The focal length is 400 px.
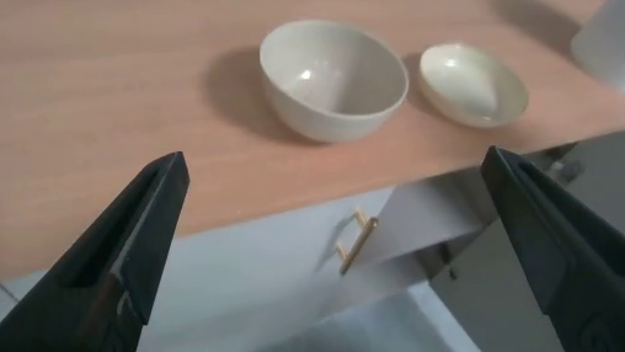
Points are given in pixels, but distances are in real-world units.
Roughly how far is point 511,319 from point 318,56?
75.1cm

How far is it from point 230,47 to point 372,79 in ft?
0.513

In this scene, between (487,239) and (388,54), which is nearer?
(388,54)

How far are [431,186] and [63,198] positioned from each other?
2.382 ft

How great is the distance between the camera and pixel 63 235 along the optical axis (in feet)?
0.829

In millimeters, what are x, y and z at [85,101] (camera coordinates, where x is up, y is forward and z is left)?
(63, 332, 191)

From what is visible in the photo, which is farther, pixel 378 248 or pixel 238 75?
pixel 378 248

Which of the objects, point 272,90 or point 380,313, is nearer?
point 272,90

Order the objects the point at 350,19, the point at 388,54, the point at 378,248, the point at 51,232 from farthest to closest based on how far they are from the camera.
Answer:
1. the point at 378,248
2. the point at 350,19
3. the point at 388,54
4. the point at 51,232

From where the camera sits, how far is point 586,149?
0.604 m

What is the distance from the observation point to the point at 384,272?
3.365 ft

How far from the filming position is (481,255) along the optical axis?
0.860m

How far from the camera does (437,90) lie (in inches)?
17.70

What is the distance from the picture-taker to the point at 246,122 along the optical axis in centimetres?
35.6

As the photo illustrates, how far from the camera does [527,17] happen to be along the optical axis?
2.122 ft

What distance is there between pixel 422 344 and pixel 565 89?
0.805m

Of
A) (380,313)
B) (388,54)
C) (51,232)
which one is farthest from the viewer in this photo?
(380,313)

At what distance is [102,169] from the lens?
292 mm

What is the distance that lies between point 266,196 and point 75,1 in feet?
1.049

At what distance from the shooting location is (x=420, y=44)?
51.3 cm

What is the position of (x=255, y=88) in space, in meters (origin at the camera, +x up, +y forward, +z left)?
(0.085, 0.389, 0.056)

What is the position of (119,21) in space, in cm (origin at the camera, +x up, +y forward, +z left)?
(16.2, 41.7, 20.3)

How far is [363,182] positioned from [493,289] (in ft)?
2.211
